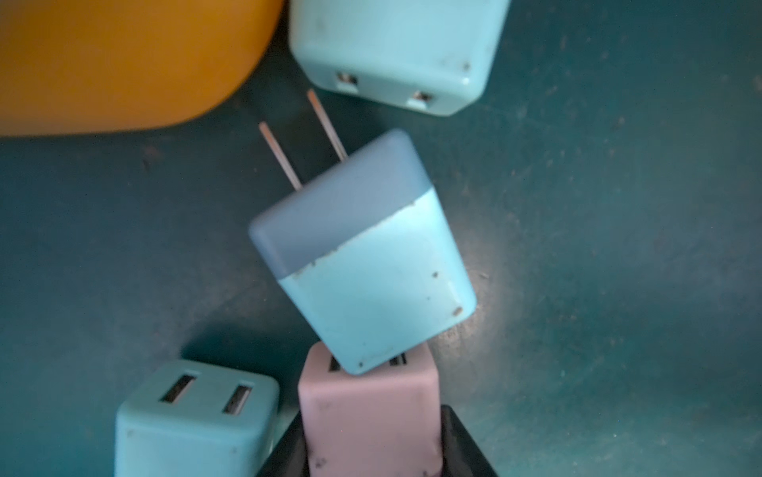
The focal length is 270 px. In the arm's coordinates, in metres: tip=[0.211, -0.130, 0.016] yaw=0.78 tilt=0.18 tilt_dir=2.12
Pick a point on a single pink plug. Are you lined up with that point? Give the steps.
Single pink plug: at (366, 412)
Going straight down, the gripper lands at: (376, 406)
Error right in the image ≈ -0.004 m
Error up in the image ≈ 0.019 m (as if seen from straight overhead; perspective puts the point's pixel below the landing spot)
Image right, in the arm's axes = (cos(yaw), sin(yaw)) = (cos(0.78), sin(0.78)) = (0.711, 0.703)
Image up, in the arm's axes = (-sin(yaw), cos(yaw)) = (-0.703, 0.711)
Move = error right · image right + error up · image up = -0.004 · (0.711, 0.703) + 0.019 · (-0.703, 0.711) = (-0.016, 0.011) m
Target = tip + move = (0.211, -0.130) + (-0.016, 0.011) = (0.195, -0.119) m
Length of the move = √((-0.016)² + 0.011²) = 0.019 m
Lined up (within 0.02 m)? 0.019 < 0.02, so yes
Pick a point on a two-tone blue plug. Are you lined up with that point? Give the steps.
Two-tone blue plug: at (370, 268)
Going straight down, the gripper lands at: (376, 406)
Error right in the image ≈ -0.002 m
Error up in the image ≈ 0.057 m
Image right, in the arm's axes = (cos(yaw), sin(yaw)) = (cos(0.78), sin(0.78)) = (0.711, 0.703)
Image up, in the arm's axes = (-sin(yaw), cos(yaw)) = (-0.703, 0.711)
Move = error right · image right + error up · image up = -0.002 · (0.711, 0.703) + 0.057 · (-0.703, 0.711) = (-0.041, 0.039) m
Target = tip + move = (0.211, -0.130) + (-0.041, 0.039) = (0.170, -0.091) m
Length of the move = √((-0.041)² + 0.039²) = 0.057 m
Lined up (within 0.02 m)? 0.057 ≥ 0.02, so no
